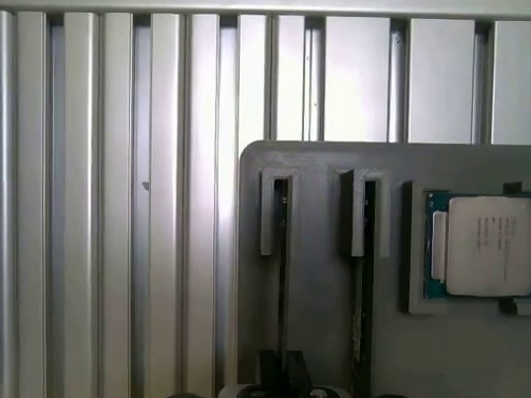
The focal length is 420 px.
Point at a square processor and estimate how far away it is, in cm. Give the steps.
Pixel: (485, 240)
Edge pixels: (485, 297), (487, 195)
Size in pixels = sqrt((487 - 485)^2 + (297 - 195)^2) = 102 px
True size ≈ 4.3 cm
Distance from the camera = focal length * true size / size in pixels = 420 * 4.3 / 102 = 17.7 cm
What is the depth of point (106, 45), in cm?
19.1
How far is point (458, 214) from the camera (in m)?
0.172
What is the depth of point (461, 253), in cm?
17.3
